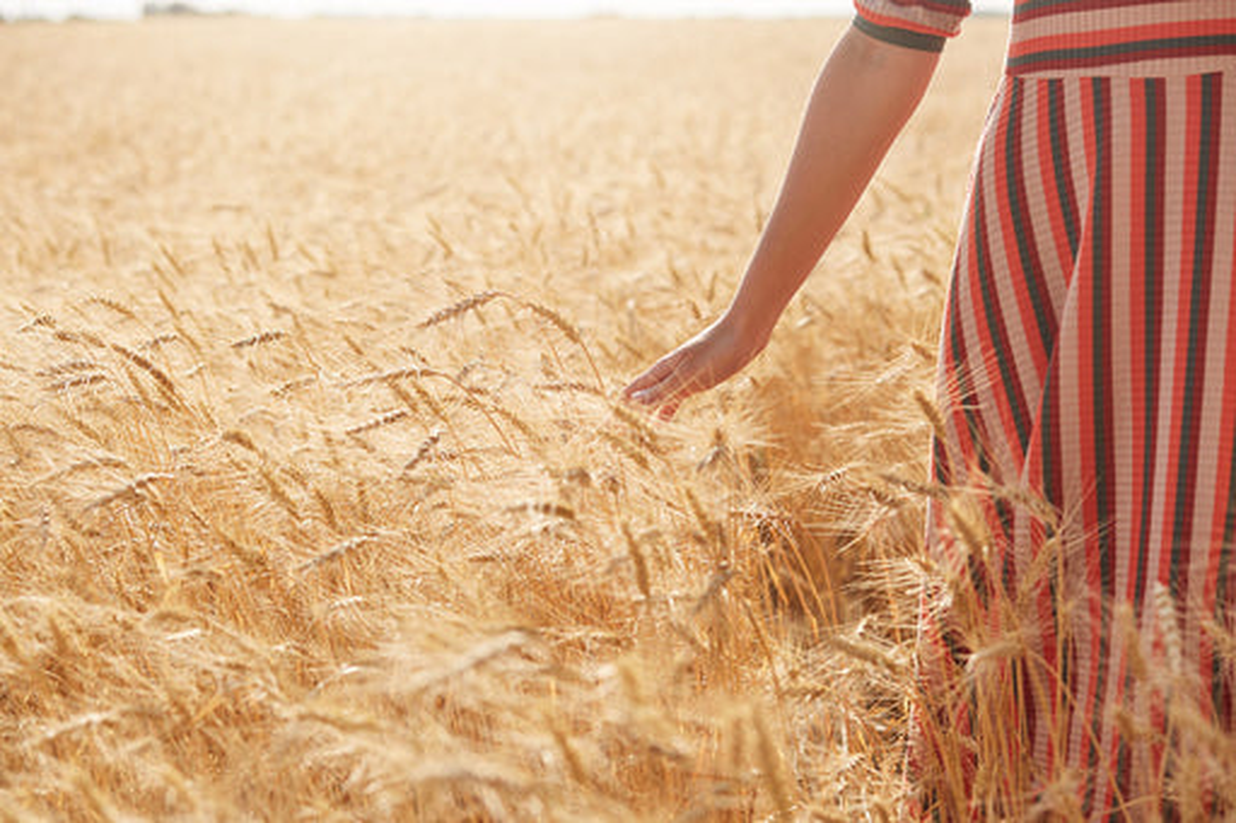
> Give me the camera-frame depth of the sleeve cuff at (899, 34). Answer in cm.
141.3 cm
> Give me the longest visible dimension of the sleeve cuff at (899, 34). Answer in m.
0.100 m
